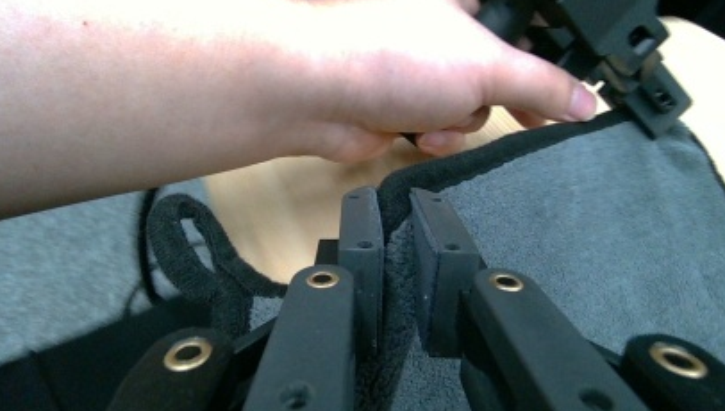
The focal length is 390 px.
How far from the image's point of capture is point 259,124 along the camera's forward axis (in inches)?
5.60

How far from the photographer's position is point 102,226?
1008 millimetres

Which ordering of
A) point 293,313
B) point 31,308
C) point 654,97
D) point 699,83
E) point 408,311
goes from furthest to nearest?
point 31,308 > point 699,83 > point 654,97 > point 408,311 > point 293,313

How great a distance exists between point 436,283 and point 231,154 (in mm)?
101

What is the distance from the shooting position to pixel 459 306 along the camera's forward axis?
7.5 cm

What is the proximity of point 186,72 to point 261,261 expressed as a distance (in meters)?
0.098

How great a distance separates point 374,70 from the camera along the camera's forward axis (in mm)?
139

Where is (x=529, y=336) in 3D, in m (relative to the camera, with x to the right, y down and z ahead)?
(0.024, 0.019, 0.055)

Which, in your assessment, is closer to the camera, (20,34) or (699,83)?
(20,34)

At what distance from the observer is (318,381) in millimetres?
49

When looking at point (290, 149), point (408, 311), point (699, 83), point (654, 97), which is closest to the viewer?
point (408, 311)

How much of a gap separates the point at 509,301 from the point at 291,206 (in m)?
0.166

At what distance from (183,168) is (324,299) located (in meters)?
0.102

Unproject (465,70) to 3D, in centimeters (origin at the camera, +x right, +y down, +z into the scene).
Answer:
(3.9, -5.1, 14.8)

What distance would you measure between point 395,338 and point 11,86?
0.123 m

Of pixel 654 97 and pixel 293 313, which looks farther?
pixel 654 97

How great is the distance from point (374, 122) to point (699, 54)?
0.477 m

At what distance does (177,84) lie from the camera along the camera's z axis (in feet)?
0.402

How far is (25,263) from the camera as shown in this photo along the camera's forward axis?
90.6 centimetres

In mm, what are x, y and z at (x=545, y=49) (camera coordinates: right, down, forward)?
(94, -80, 199)

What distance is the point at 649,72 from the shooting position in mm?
180

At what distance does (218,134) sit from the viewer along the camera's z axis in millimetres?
137

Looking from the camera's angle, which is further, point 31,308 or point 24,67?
point 31,308
